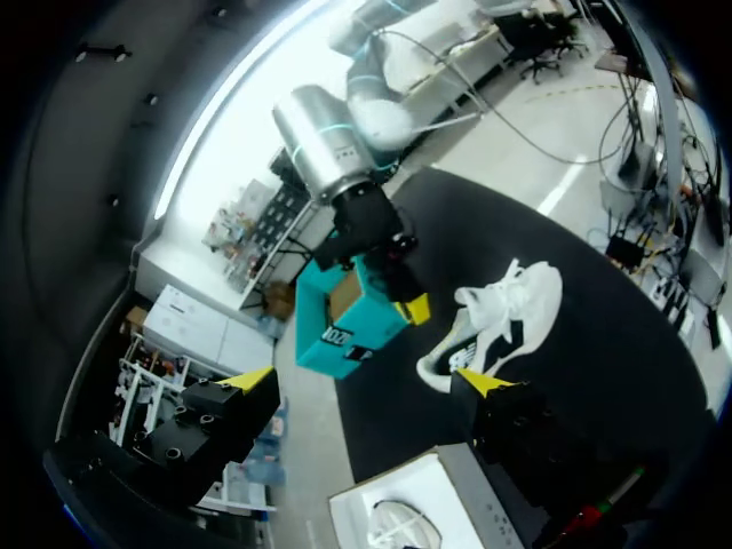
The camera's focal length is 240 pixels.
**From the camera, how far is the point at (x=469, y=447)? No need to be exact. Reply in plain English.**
The camera's distance to the point at (x=469, y=447) comes out to 12 inches.

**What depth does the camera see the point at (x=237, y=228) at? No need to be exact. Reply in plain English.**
The estimated depth of the point at (x=237, y=228) from the camera is 120 inches.

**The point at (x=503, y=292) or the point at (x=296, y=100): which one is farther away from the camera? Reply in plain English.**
Of the pair the point at (x=503, y=292) and the point at (x=296, y=100), the one farther out is the point at (x=503, y=292).

